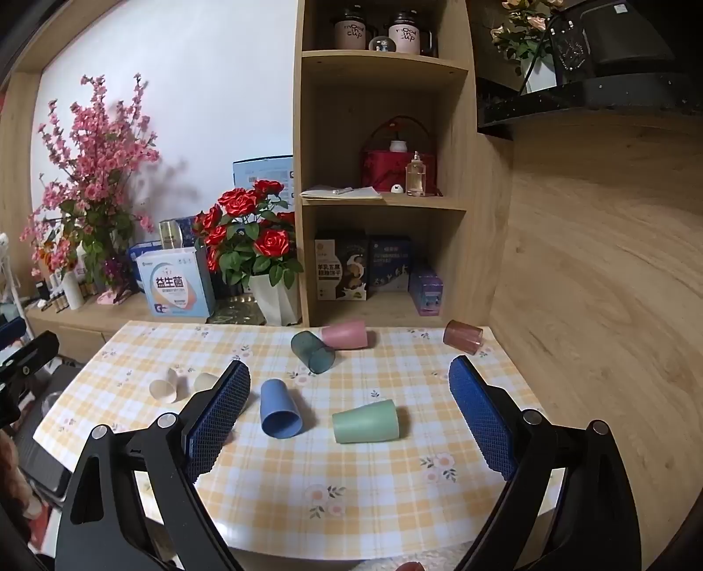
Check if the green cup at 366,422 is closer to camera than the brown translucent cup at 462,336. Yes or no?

yes

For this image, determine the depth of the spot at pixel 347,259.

90.2 centimetres

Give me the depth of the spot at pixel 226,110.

80.8 centimetres

